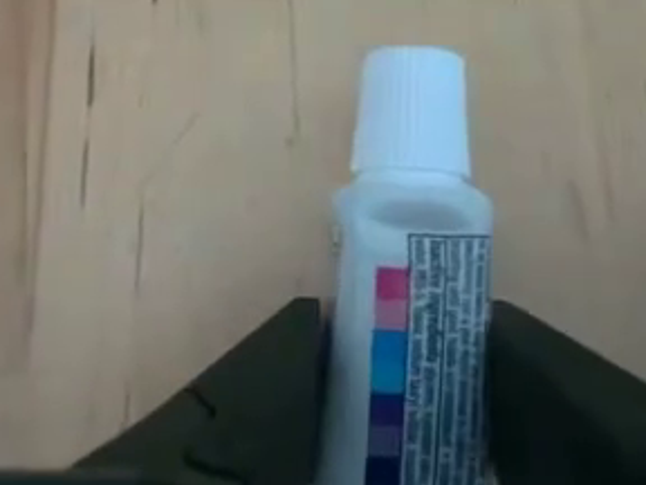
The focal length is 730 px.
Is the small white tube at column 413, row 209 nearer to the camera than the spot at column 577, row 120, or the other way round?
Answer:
Pretty sure it's the small white tube at column 413, row 209.
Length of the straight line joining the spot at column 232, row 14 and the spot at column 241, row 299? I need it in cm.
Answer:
roughly 4.7 centimeters
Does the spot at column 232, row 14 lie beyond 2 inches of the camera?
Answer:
Yes
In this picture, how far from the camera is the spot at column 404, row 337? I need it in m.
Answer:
It's about 0.094 meters away.
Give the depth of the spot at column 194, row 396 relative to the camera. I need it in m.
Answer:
About 0.074 meters from the camera.
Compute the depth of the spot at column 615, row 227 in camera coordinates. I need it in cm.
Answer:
Looks like 11.7 centimeters.
